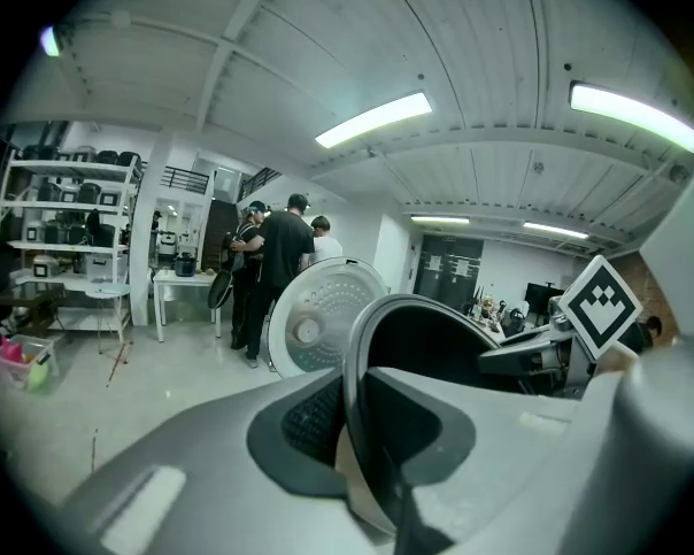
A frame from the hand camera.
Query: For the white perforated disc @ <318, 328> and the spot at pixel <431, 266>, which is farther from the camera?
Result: the spot at pixel <431, 266>
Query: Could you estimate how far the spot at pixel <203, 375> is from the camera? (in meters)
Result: approx. 1.22 meters
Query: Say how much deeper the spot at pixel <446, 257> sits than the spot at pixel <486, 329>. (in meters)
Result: approx. 2.95 meters
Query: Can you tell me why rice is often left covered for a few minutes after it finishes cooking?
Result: So the moisture spreads evenly
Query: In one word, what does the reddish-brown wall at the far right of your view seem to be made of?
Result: Brick
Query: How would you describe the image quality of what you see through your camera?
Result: The image is a bit soft, with strong fisheye distortion and dark corners.
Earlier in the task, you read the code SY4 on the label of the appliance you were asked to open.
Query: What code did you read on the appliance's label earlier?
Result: SY4
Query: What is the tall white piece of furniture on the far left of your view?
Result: A shelving unit
